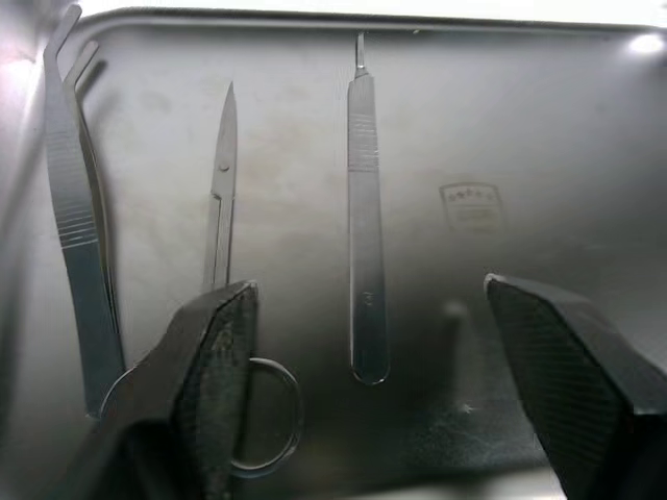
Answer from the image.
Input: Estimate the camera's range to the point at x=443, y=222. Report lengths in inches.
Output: 4.8 in
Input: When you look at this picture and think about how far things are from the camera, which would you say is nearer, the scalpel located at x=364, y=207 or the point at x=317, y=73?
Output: the scalpel located at x=364, y=207
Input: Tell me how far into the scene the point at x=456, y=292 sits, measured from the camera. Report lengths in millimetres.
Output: 112 mm
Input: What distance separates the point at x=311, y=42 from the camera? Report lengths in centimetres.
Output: 16.0 cm
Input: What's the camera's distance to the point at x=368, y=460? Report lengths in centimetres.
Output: 9.2 cm
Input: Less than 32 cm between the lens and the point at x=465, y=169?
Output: yes
